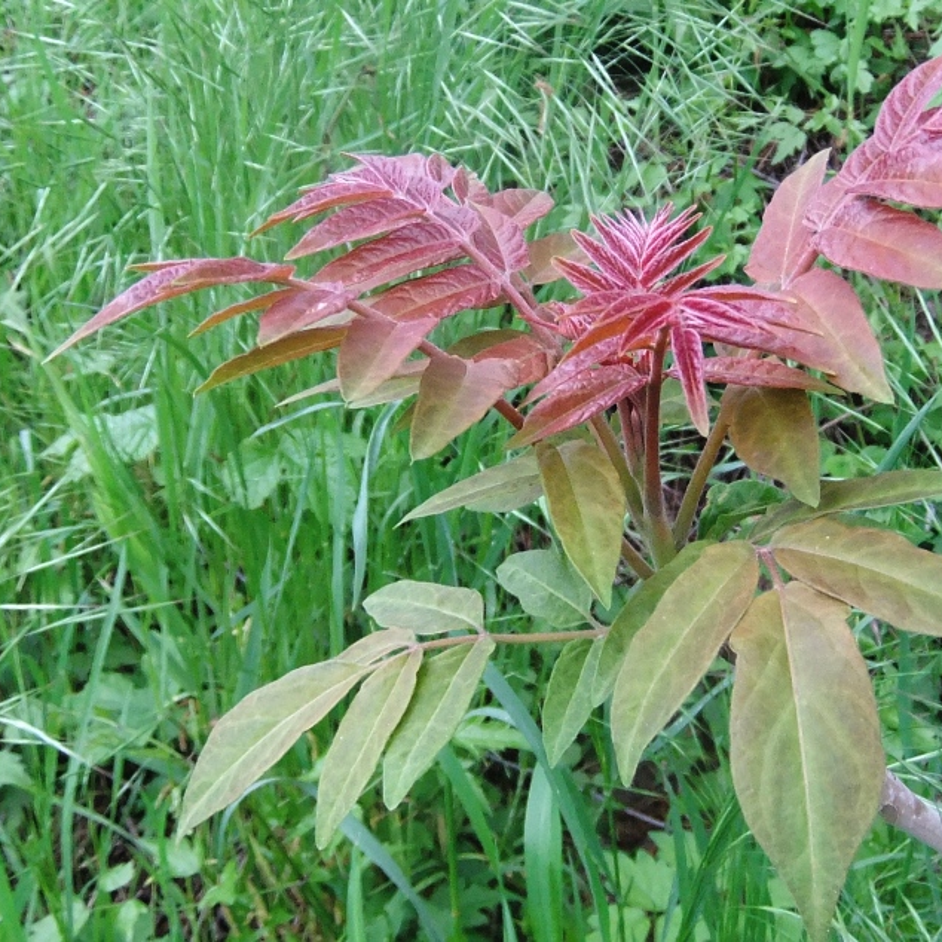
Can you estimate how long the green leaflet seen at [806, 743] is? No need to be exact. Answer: 4 inches.
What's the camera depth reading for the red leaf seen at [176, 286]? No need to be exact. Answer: 15 inches.
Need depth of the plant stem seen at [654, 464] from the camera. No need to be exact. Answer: 17 inches.
